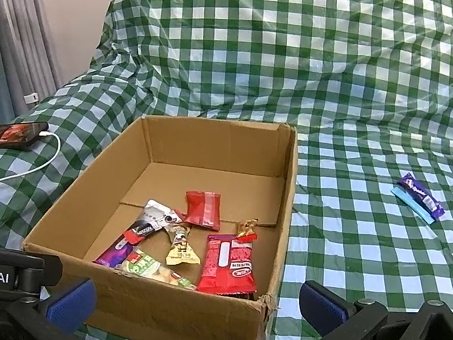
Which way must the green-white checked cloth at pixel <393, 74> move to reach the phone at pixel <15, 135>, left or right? left
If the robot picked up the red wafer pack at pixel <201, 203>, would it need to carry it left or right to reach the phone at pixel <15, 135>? left
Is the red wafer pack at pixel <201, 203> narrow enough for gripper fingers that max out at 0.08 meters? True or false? True
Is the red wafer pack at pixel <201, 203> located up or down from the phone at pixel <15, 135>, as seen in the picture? down
